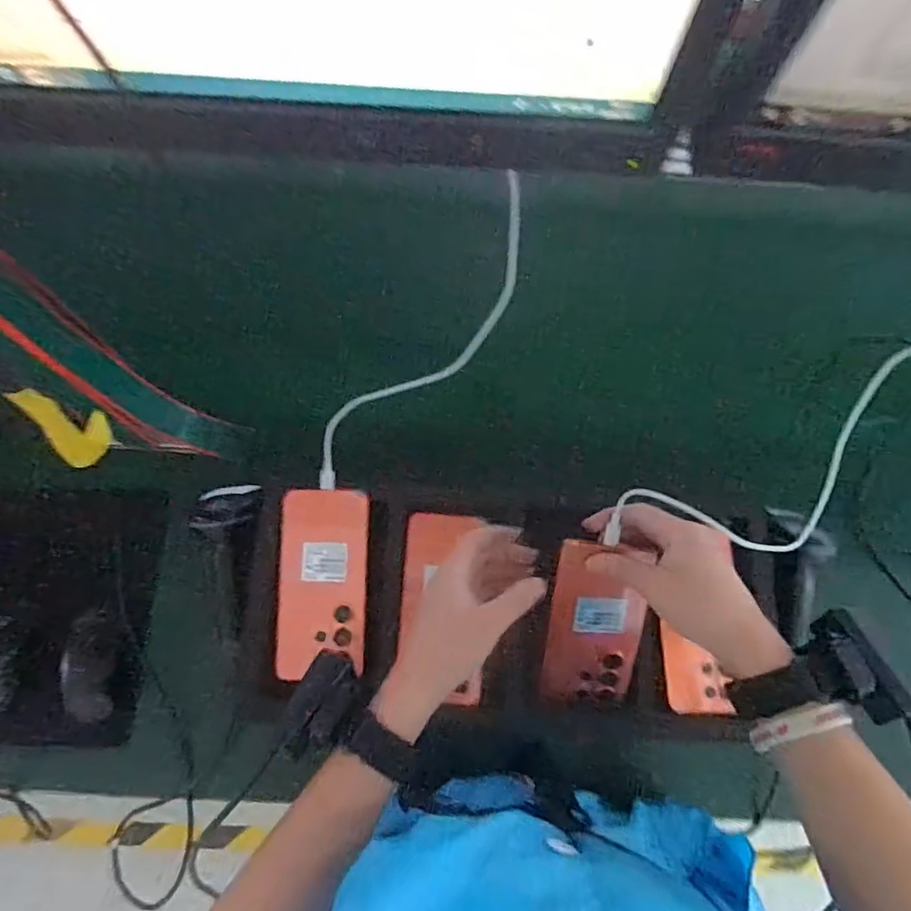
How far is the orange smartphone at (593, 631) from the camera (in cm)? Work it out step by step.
Edge pixels: (596, 543), (570, 701)
Real size parallel to the image plane ≈ 13.4 cm
Size in pixels = √((596 - 570)² + (701 - 543)²) = 160 px
Focal length ≈ 590 px
Distance from the camera = focal length × real size / size in pixels = 590 × 13.4 / 160 = 49.4 cm
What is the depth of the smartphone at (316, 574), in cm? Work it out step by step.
Edge pixels: (307, 489), (300, 680)
Real size parallel to the image plane ≈ 17.4 cm
Size in pixels = √((307 - 300)² + (680 - 489)²) = 191 px
Distance from the camera = focal length × real size / size in pixels = 590 × 17.4 / 191 = 53.7 cm
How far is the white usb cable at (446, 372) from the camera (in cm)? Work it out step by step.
Edge pixels: (520, 208), (320, 489)
Real size parallel to the image plane ≈ 28.7 cm
Size in pixels = √((520 - 320)² + (489 - 208)²) = 345 px
Distance from the camera = focal length × real size / size in pixels = 590 × 28.7 / 345 = 49.1 cm
